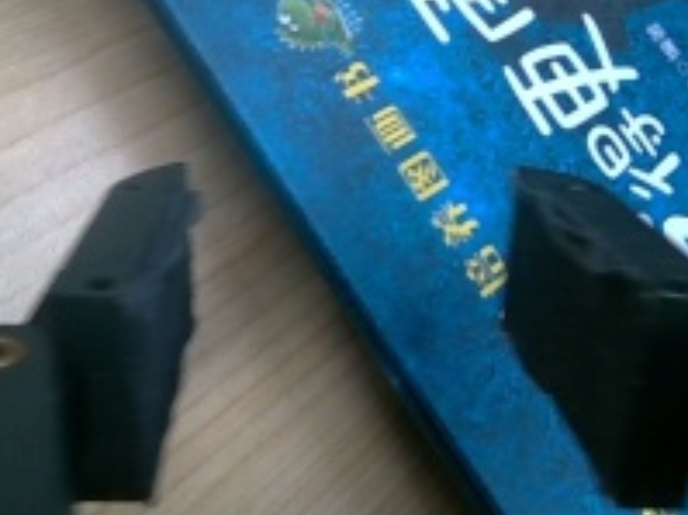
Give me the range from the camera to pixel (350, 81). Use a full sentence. The picture puts pixel (350, 81) at a depth of 128 mm.
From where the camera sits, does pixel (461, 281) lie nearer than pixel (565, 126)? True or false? True.
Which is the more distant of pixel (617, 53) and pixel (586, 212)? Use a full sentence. Of pixel (617, 53) and pixel (586, 212), the one with the larger depth is pixel (617, 53).
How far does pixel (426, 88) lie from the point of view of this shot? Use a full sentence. Pixel (426, 88) appears at a camera distance of 136 mm.
